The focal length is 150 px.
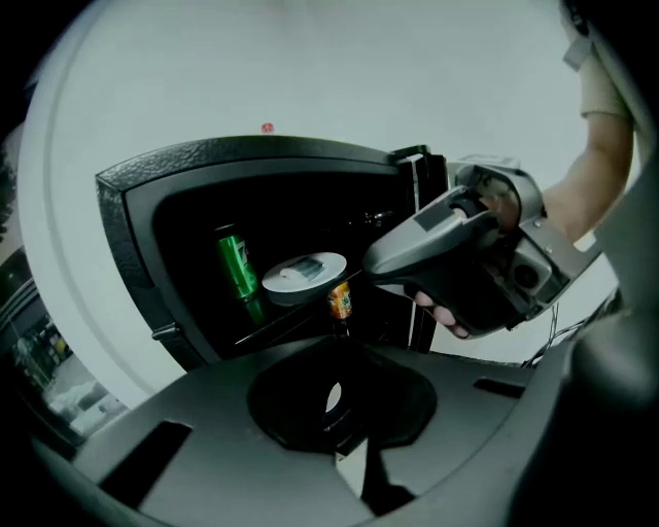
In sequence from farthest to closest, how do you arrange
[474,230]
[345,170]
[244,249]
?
[244,249], [345,170], [474,230]

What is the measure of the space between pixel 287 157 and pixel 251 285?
0.658 feet

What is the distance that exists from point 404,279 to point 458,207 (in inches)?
2.71

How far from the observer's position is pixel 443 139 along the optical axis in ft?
1.27

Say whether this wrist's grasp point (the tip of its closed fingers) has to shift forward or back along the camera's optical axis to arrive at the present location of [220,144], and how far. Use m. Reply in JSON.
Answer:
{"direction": "back", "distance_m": 0.036}

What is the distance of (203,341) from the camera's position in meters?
0.09

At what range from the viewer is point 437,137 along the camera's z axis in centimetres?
39.4

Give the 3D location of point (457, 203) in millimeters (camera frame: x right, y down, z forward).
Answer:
(93, -44, 93)

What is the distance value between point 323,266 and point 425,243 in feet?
0.65

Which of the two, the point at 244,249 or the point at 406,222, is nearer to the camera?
the point at 406,222

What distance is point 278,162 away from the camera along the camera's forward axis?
10.1 cm

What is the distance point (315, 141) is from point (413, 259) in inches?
5.00

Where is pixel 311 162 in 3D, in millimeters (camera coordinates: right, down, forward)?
(-18, -85, 118)

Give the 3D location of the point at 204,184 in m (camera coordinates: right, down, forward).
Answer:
(-0.079, -0.048, 0.074)

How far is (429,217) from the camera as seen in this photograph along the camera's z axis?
0.310 ft

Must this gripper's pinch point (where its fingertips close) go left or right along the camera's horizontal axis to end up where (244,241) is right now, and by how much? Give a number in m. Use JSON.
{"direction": "left", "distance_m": 0.145}

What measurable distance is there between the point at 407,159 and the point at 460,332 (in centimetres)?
26.5

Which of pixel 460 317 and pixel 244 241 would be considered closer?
pixel 460 317

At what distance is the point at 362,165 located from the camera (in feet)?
0.52

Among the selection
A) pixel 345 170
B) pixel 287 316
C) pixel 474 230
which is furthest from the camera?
pixel 287 316

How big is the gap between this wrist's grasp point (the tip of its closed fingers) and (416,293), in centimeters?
6.5

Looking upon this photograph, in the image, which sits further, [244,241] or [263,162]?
[244,241]

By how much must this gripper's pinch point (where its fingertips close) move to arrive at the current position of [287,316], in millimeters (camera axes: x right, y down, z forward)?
(-62, 13, 69)

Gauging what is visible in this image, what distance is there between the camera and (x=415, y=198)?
24.9 centimetres

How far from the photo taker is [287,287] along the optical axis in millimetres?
216

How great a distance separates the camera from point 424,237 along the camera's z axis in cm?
9.1

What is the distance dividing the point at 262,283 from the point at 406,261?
0.24m
